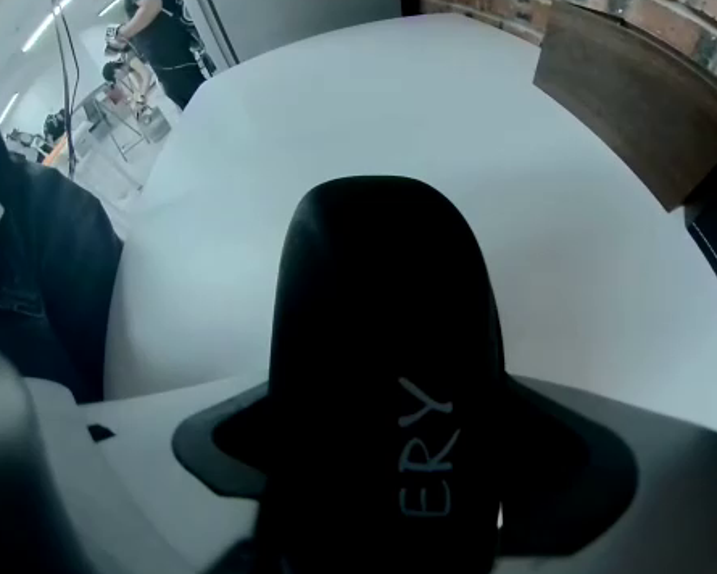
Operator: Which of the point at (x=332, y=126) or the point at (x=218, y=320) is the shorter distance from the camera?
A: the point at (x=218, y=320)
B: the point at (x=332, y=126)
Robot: A: the point at (x=218, y=320)
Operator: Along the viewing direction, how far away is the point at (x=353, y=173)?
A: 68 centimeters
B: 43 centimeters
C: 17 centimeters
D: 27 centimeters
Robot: C: 17 centimeters
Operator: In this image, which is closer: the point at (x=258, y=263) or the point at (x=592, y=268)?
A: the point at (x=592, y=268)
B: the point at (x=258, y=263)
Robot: A: the point at (x=592, y=268)
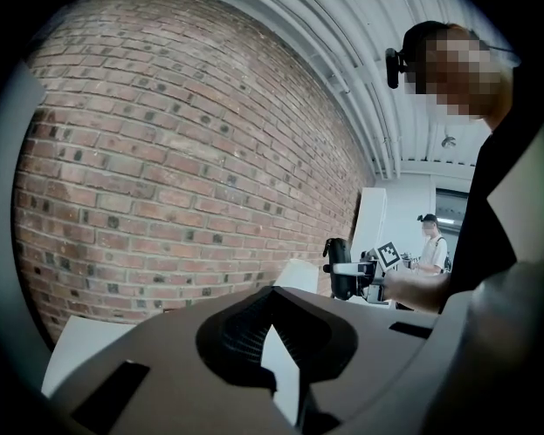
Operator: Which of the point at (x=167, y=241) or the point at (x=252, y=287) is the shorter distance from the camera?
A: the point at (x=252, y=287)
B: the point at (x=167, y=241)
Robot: B: the point at (x=167, y=241)
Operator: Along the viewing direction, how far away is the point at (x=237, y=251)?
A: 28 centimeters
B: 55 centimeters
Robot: B: 55 centimeters
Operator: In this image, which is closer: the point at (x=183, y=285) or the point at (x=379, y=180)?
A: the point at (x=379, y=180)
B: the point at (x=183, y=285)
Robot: B: the point at (x=183, y=285)
